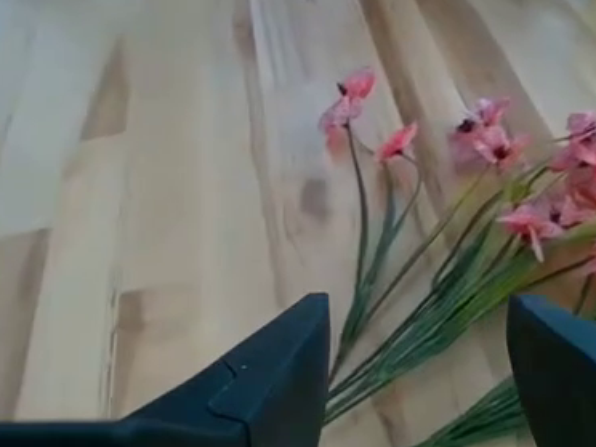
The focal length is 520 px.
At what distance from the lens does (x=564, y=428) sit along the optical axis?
7.5 cm

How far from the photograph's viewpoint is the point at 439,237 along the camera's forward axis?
0.908 ft

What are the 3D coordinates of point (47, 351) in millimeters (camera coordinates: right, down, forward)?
(-123, 64, 280)

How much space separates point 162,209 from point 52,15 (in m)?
0.261

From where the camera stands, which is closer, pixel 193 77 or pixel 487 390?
pixel 487 390

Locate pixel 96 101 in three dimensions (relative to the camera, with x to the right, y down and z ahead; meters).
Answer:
(-0.140, -0.086, 0.395)

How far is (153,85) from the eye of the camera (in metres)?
0.397

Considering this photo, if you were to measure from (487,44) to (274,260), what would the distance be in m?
0.228

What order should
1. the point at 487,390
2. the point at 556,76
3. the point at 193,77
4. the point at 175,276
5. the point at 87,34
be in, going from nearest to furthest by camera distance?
the point at 487,390 → the point at 175,276 → the point at 556,76 → the point at 193,77 → the point at 87,34

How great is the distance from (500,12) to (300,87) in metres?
0.170

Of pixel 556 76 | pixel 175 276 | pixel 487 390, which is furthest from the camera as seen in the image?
pixel 556 76

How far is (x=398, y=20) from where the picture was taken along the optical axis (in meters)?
0.400

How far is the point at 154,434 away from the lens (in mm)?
42

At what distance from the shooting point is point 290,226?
0.300 m

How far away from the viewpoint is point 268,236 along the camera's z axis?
29.8 cm

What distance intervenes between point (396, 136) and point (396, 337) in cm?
12.9

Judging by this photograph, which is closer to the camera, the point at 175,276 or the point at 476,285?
the point at 476,285

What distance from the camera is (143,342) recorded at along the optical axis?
0.896ft

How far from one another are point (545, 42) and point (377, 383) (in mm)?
278

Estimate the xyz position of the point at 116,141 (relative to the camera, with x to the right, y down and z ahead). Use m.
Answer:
(-0.118, -0.054, 0.367)

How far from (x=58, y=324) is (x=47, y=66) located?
23.4cm

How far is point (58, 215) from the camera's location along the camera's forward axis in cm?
33.5

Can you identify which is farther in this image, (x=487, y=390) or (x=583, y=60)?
(x=583, y=60)
